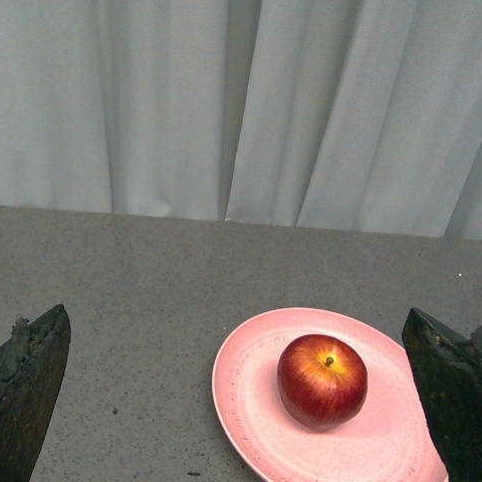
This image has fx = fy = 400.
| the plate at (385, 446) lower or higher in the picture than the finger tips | lower |
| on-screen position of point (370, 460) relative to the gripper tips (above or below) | below |
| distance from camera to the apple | 13.8 inches |
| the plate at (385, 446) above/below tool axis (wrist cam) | down by 10.9 inches |
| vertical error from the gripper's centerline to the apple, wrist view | down by 8.0 inches |
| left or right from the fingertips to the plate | right |
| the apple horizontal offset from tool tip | right by 3.9 inches |
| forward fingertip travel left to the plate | 5.8 inches |
